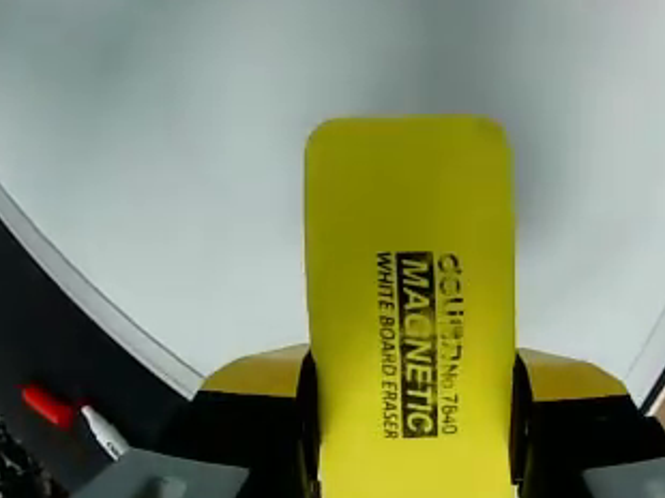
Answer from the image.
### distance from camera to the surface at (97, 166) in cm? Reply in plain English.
Close to 21.7 centimeters.

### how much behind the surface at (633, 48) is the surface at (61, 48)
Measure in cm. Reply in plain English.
6.5 centimeters more distance.

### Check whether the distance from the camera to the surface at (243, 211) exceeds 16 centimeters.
yes

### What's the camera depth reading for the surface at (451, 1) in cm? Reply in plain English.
Around 17.0 centimeters.

